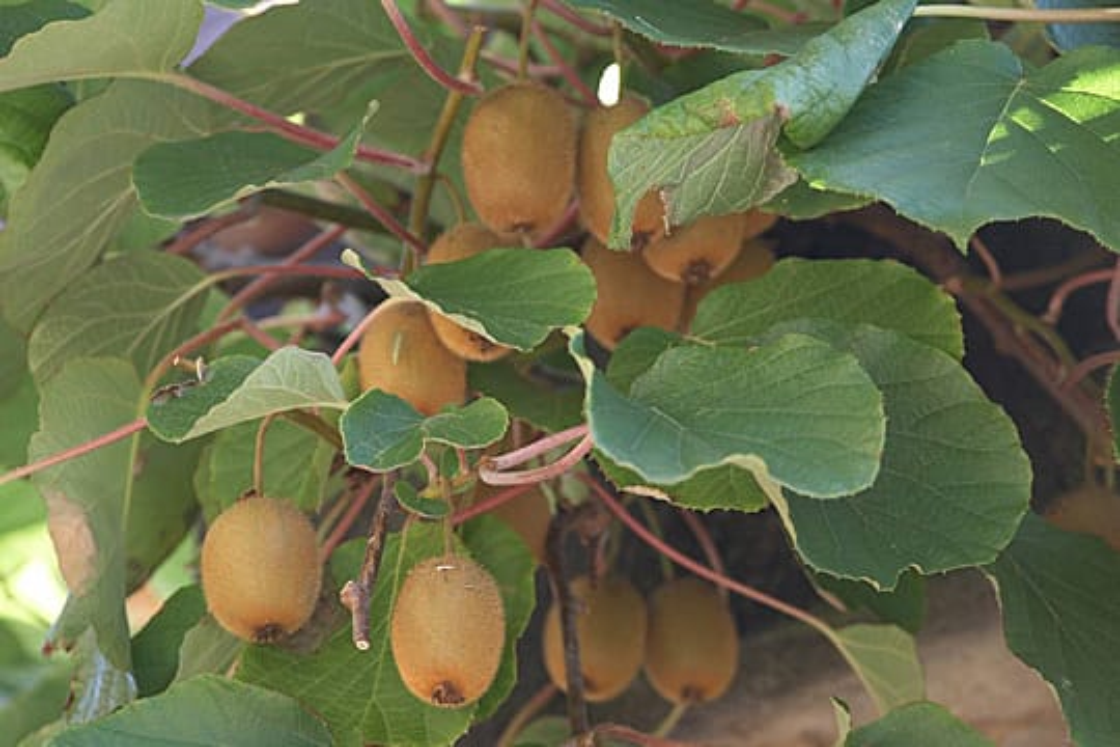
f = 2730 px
**How far from the camera would you say the green leaf at x=743, y=413 is?
A: 13.7 inches
B: 40.0 inches
C: 23.4 inches
D: 8.0 inches**
B

**How far from the camera would you say the cluster of kiwi fruit at x=648, y=640 is?
A: 225.8 inches
B: 55.0 inches
C: 111.4 inches**
B

**How far from the camera would you say the brown fuzzy kiwi at x=519, y=158 is?
A: 46.4 inches
B: 14.8 inches
C: 21.6 inches
D: 31.7 inches**
A

**How far from the camera would you say point x=318, y=627 is?
A: 16.1 inches
B: 78.7 inches
C: 46.4 inches
D: 27.3 inches**
C

